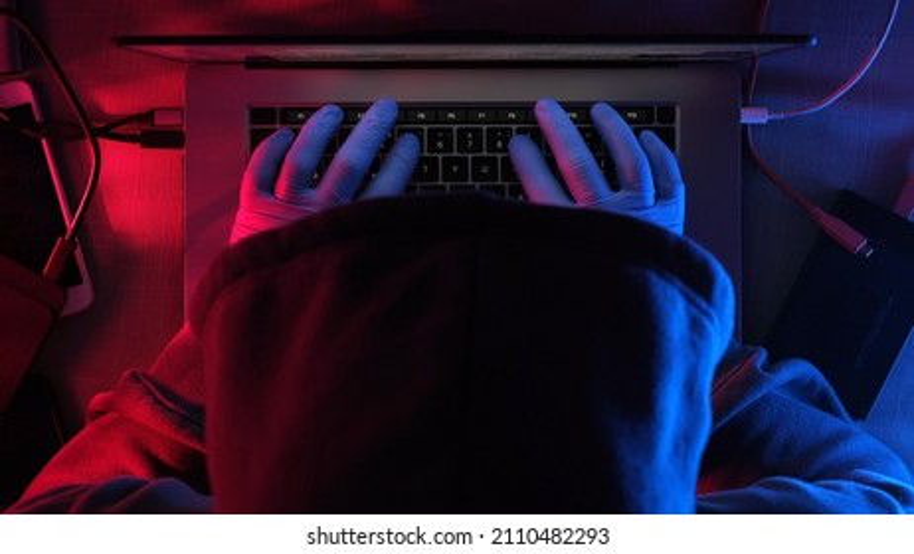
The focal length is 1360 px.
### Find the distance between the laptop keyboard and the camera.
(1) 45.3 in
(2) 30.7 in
2

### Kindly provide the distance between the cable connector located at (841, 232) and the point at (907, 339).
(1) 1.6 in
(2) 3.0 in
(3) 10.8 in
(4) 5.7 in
2

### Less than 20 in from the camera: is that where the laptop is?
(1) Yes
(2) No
2

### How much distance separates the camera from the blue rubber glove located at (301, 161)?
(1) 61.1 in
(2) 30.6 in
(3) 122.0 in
2

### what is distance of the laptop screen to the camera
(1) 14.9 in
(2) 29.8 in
2

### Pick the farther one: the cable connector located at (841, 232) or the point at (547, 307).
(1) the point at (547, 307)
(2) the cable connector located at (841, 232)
2

